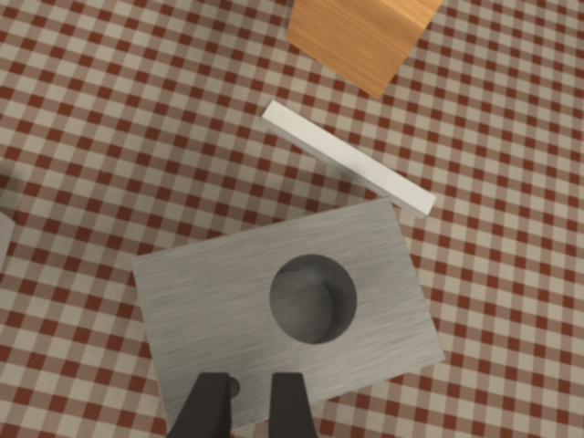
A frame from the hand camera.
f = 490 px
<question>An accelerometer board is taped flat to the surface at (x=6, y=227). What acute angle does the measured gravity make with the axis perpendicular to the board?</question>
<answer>Roughly 90°</answer>
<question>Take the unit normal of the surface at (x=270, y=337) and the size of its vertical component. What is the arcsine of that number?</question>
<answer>Roughly 90°</answer>
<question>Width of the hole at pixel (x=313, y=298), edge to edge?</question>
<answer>Roughly 3.0 cm</answer>
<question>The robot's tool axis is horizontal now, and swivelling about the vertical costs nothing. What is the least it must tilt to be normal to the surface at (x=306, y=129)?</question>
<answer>Roughly 90°</answer>
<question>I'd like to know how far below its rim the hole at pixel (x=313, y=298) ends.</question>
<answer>Roughly 3.4 cm</answer>
